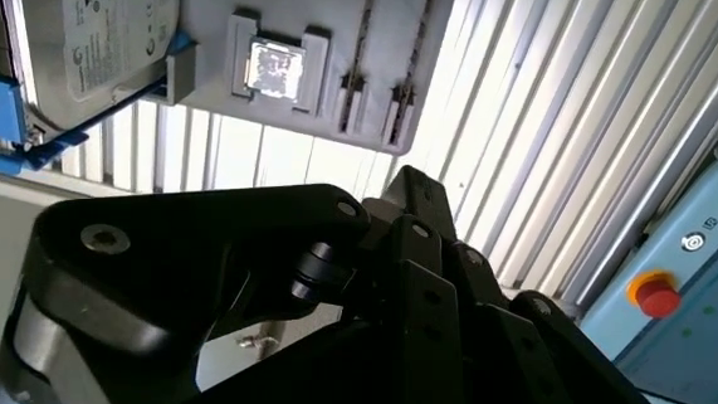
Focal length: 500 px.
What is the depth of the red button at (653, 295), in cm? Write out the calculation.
Real span ≈ 3.1 cm
Edges: (643, 285), (672, 313)
Span in the image = sqrt((672 - 643)^2 + (313 - 285)^2) = 40 px
Distance = focal length * real span / span in the image = 500 * 3.1 / 40 = 38.8 cm
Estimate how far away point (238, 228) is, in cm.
9.0
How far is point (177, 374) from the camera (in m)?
0.073
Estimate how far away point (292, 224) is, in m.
0.098
